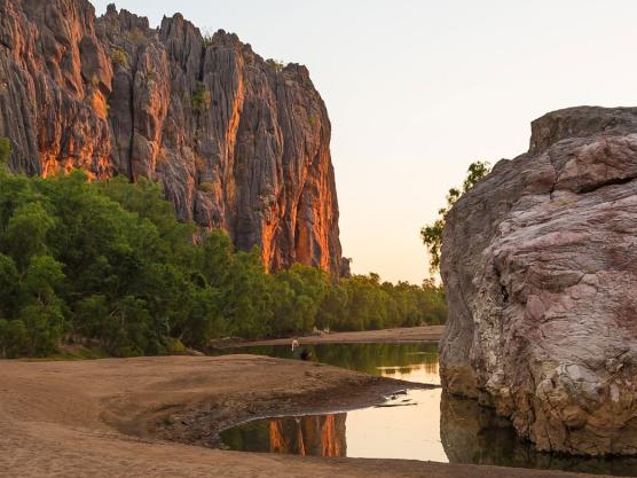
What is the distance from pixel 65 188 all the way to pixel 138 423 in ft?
93.4

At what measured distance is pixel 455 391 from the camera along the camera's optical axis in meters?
29.9

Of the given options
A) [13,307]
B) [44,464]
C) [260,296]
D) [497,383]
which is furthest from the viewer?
[260,296]

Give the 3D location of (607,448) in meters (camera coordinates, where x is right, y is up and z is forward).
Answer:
(5.81, -4.23, 17.27)

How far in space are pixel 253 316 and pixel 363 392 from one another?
40.5 m

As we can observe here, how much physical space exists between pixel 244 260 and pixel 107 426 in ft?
192

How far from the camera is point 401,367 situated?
51.5 m

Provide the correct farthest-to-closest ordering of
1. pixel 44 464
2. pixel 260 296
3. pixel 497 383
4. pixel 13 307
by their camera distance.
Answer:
pixel 260 296, pixel 13 307, pixel 497 383, pixel 44 464

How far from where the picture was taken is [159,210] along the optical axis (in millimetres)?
65324

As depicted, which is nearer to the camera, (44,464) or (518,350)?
(44,464)

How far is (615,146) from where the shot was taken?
21.9 m

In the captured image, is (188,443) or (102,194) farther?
(102,194)

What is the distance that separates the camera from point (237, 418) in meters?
25.6

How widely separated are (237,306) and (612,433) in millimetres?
51281

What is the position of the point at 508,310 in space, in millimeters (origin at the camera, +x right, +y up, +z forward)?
(4509, -1702, 20426)

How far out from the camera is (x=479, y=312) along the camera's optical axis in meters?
23.2

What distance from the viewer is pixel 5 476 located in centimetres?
1115

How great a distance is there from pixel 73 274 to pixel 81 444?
33.2 metres

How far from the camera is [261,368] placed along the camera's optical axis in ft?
124

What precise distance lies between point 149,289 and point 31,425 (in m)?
31.0

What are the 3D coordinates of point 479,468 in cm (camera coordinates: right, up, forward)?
(291, -417, 1551)

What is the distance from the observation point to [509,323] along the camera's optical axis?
20239mm
